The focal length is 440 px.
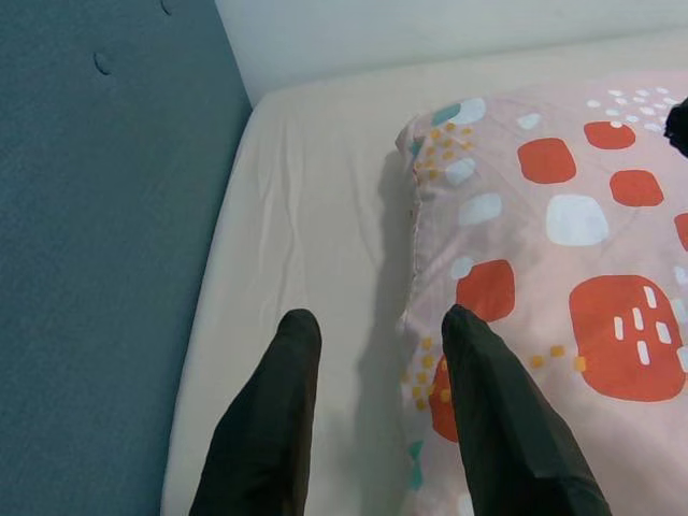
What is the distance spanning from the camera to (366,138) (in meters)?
0.731

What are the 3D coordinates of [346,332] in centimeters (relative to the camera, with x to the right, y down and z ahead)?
(-0.2, 8.6, 49.0)

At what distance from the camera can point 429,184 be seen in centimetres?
45.8

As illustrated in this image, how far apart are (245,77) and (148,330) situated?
1.974 ft

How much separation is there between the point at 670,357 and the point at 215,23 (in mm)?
812

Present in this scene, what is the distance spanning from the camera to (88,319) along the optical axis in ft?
1.209

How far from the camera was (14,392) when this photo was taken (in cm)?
29.6

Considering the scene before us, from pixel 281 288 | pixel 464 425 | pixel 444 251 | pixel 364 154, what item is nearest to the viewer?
pixel 464 425

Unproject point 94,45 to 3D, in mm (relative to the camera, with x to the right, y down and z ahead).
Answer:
(-246, -203, 418)

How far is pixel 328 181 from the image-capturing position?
67.3 centimetres

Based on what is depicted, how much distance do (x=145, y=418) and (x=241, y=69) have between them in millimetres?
684

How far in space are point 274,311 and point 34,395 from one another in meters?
0.261

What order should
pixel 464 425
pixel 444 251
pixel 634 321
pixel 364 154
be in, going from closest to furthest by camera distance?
pixel 464 425, pixel 634 321, pixel 444 251, pixel 364 154

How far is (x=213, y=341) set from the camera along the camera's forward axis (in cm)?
51.7

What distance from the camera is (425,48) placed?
2.813 feet

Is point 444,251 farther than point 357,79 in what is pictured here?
No

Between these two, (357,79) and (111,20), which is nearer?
(111,20)

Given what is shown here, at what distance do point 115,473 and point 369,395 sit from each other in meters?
0.238

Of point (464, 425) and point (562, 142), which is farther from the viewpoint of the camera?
point (562, 142)

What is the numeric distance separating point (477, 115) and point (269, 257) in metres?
0.315

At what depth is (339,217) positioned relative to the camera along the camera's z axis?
61.6cm

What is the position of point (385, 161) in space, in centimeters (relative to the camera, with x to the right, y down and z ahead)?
(5.6, -14.5, 67.6)

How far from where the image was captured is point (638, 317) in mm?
277
